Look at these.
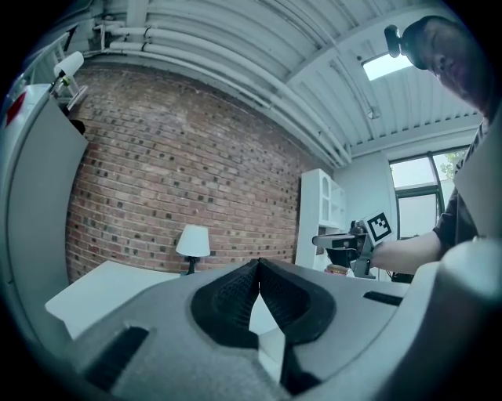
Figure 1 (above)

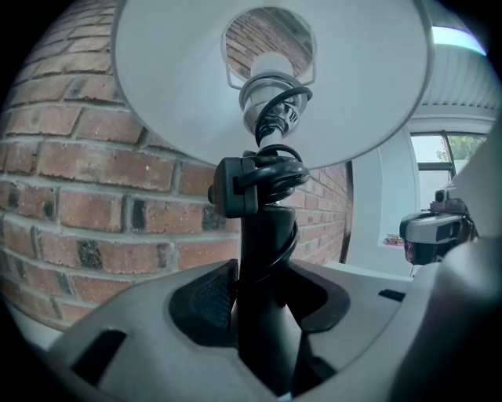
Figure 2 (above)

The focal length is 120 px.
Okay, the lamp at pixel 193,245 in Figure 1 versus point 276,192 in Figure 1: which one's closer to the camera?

The lamp at pixel 193,245 in Figure 1

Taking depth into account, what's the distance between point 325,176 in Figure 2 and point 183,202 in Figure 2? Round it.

0.6 m

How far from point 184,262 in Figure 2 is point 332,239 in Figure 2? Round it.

0.8 m

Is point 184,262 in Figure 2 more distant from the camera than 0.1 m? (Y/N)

Y

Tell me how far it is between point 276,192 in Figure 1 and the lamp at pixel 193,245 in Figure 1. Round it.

1.0 m

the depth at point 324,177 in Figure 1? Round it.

1.3 m

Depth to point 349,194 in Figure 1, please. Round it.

1.8 m

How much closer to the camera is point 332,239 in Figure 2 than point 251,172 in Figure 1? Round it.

0.5 m

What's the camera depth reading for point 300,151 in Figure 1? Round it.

1.6 m

